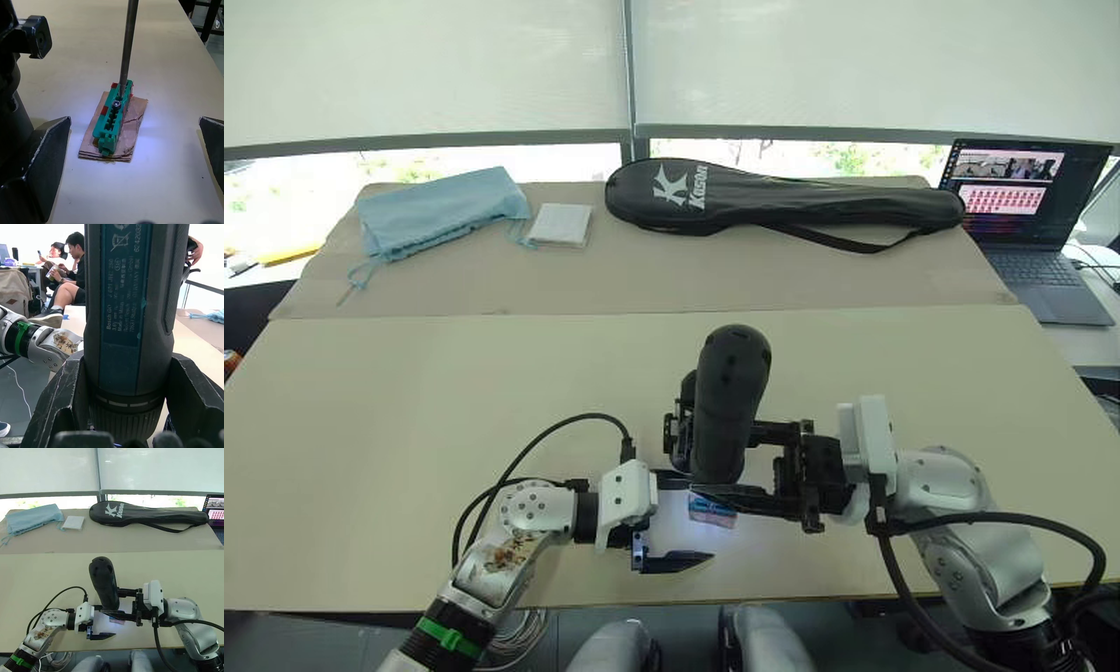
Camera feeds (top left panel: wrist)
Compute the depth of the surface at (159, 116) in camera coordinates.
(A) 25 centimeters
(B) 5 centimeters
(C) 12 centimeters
(C) 12 centimeters

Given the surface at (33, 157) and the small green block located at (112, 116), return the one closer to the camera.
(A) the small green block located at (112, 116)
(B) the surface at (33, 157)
(B) the surface at (33, 157)

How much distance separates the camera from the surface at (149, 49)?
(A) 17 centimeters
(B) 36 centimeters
(A) 17 centimeters

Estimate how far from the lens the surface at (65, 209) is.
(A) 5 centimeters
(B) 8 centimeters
(B) 8 centimeters

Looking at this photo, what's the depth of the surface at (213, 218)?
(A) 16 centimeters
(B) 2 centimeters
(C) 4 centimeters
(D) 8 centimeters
(D) 8 centimeters

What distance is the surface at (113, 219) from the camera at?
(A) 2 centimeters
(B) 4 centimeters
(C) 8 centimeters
(C) 8 centimeters

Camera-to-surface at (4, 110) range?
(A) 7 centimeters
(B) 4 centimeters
(A) 7 centimeters

